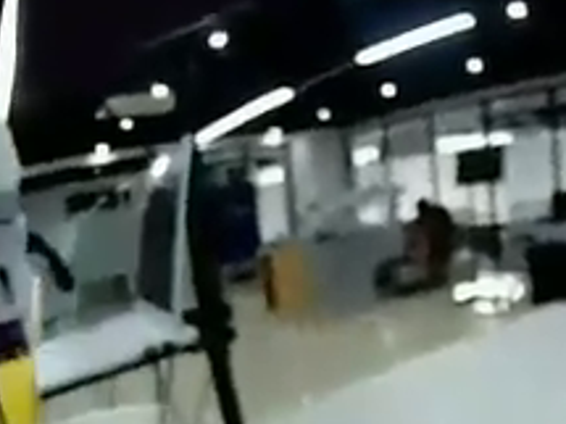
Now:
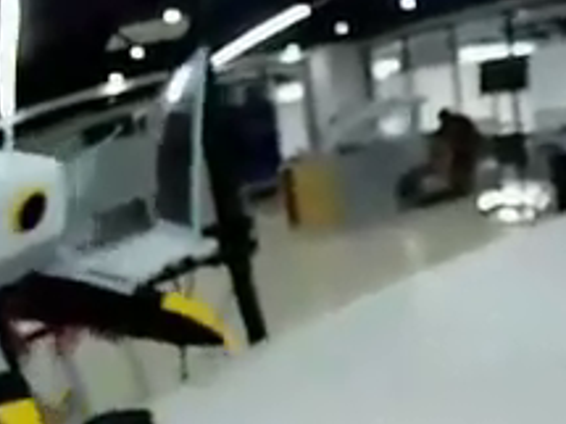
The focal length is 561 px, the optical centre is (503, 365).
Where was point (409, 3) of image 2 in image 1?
[390, 91]
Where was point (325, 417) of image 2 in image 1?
out of view
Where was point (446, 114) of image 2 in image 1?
[423, 204]
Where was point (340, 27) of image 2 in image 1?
[322, 113]
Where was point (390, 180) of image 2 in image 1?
[368, 268]
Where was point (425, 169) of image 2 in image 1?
[402, 258]
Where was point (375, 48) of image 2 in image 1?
[355, 136]
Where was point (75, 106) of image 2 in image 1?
[61, 173]
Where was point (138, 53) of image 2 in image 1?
[126, 125]
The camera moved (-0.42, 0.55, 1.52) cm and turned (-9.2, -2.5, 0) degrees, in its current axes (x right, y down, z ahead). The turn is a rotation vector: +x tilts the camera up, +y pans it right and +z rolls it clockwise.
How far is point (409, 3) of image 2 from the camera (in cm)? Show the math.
Same point in image 1: (390, 91)
Lens distortion: too large to triangulate
Depth ~ 512.9 cm
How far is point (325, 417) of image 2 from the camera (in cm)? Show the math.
Same point in image 1: out of view, so can't triangulate
Depth ~ 51.6 cm
